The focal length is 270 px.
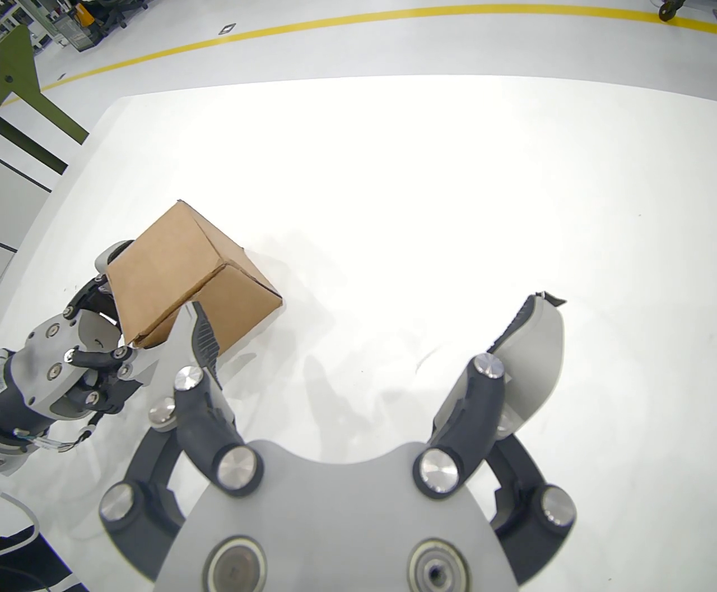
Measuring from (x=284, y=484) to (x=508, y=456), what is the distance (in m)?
0.066

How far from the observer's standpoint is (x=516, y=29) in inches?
43.55

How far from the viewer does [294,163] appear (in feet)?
0.958

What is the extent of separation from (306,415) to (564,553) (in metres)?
0.185

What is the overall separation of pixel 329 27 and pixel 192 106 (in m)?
1.692

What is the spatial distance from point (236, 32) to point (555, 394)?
106.82 inches

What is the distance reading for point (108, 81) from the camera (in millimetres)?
2319

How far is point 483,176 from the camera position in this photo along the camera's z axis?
228mm

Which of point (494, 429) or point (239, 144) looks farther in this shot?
point (239, 144)

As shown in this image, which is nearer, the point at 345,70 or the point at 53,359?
the point at 53,359

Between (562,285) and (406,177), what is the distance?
0.509ft

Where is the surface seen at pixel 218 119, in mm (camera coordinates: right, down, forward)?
(-177, -227, 359)

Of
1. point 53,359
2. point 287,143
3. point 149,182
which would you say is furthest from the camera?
point 149,182

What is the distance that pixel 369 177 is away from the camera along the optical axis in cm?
26.0

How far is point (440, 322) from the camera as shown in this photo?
0.201m

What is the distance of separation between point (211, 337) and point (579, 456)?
0.723ft

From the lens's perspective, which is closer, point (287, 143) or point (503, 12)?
point (287, 143)

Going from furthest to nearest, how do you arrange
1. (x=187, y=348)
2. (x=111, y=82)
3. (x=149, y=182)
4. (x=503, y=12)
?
(x=111, y=82) > (x=503, y=12) > (x=149, y=182) > (x=187, y=348)

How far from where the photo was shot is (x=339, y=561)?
0.046 metres

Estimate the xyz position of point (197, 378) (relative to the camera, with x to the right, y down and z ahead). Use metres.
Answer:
(-0.047, 0.029, 0.082)

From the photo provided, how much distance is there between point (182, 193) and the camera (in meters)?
0.329

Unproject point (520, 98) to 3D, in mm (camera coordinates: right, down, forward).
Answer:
(166, -178, 242)

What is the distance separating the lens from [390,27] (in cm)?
134.7
